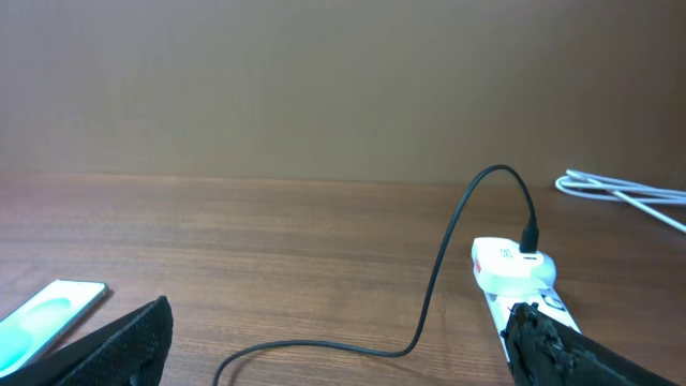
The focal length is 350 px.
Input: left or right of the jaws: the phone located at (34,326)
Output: left
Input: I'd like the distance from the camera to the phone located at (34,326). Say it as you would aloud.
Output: thirty-three centimetres
